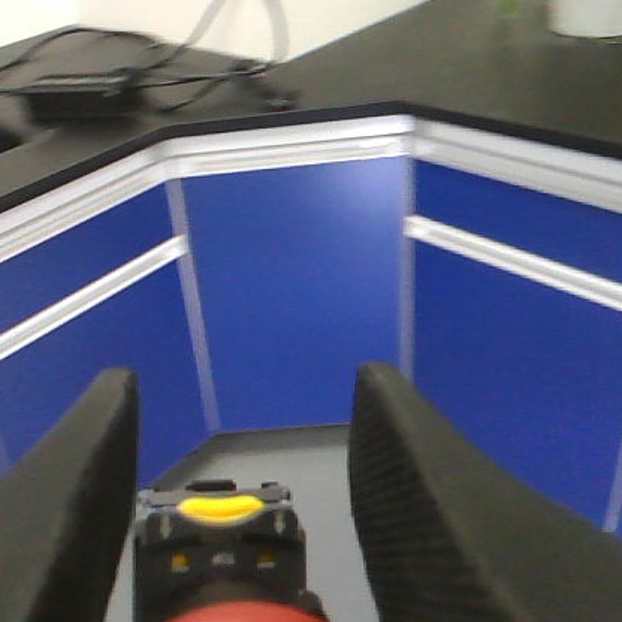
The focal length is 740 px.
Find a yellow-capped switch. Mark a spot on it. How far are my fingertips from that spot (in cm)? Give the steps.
Where the fingertips would meet: at (251, 415), depth ≈ 12.0 cm
Yellow-capped switch: at (211, 510), depth ≈ 13.2 cm
Forward = object depth - fingertip depth = 13.2 - 12.0 = 1.2 cm
Right of the fingertips ≈ -0.7 cm
Down from the fingertips ≈ 2.0 cm
Distance = √(forward² + right² + down²) = √(1.2² + (-0.7)² + 2.0²) = 2.4 cm
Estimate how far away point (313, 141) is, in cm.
117.2
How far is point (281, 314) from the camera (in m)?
1.338
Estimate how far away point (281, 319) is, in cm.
134.4
